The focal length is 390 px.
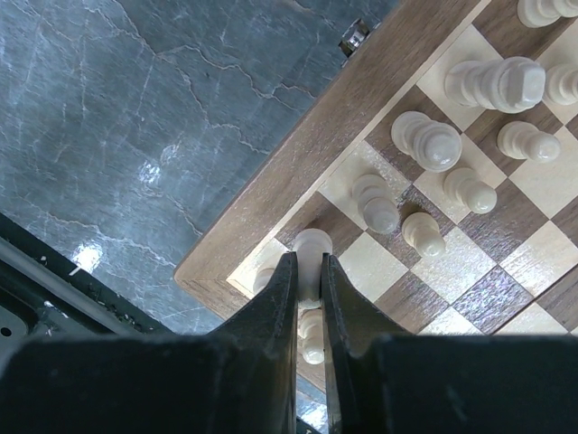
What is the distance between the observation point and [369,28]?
174 millimetres

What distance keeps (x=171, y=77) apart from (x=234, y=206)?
0.07 m

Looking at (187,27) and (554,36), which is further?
(187,27)

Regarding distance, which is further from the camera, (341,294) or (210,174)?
(210,174)

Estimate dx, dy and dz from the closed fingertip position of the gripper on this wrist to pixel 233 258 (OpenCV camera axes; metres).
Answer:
(-0.035, 0.002, 0.042)

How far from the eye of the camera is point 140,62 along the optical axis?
7.41 inches

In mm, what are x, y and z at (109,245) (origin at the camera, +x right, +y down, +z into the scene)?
(-99, 16, 222)

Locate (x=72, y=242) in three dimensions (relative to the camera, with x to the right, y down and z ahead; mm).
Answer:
(-119, 14, 223)

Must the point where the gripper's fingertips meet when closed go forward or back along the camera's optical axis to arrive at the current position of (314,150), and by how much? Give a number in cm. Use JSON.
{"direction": "forward", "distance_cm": 2.1}

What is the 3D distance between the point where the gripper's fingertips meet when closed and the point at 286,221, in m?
0.04

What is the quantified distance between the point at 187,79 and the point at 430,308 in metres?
0.16

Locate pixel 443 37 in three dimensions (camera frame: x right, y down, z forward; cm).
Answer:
(6.2, -7.2, 15.1)

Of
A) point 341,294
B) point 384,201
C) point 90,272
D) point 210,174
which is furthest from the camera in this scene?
point 90,272

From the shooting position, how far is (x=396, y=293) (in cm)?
19.0

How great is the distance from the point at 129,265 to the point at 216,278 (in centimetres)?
6.2

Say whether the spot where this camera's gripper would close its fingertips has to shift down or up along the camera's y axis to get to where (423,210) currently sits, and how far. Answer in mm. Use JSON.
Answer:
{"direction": "up", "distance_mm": 21}

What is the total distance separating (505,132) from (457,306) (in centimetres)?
8.7

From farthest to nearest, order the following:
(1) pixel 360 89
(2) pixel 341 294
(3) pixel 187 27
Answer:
(3) pixel 187 27
(1) pixel 360 89
(2) pixel 341 294

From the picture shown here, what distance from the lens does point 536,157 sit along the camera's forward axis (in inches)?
5.46

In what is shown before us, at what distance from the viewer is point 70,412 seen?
0.03 metres

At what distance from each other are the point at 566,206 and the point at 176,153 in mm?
188

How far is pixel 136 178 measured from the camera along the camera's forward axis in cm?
20.8

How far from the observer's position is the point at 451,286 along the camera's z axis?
0.19 meters

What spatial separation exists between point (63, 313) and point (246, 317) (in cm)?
20.0

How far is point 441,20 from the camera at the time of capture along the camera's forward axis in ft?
0.49

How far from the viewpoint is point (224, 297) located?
0.652 ft

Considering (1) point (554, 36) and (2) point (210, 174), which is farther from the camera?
(2) point (210, 174)
